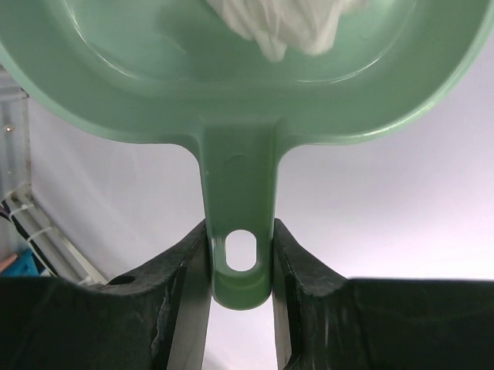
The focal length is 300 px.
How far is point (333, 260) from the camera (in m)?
0.268
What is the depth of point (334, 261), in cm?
26.8
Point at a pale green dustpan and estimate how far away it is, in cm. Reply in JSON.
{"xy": [136, 71], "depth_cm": 11.0}
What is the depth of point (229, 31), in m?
0.104
